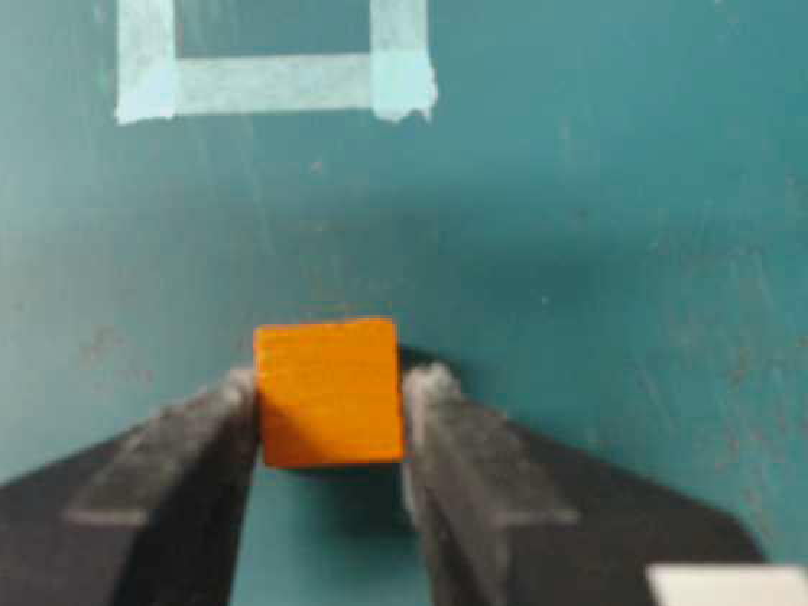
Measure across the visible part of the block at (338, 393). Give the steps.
Physical size ≈ 2.3 cm
Edges: (260, 400), (399, 389)
Size in pixels = √((399 - 260)² + (400 - 389)²) = 139 px
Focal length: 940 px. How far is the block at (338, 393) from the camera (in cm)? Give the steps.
Distance = focal length × physical size / size in pixels = 940 × 2.3 / 139 = 15.6 cm
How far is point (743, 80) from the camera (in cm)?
19.3
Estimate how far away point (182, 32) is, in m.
0.19
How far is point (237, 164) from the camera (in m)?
0.19
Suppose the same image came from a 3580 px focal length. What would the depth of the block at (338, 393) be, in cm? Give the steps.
Distance = focal length × physical size / size in pixels = 3580 × 2.3 / 139 = 59.2 cm
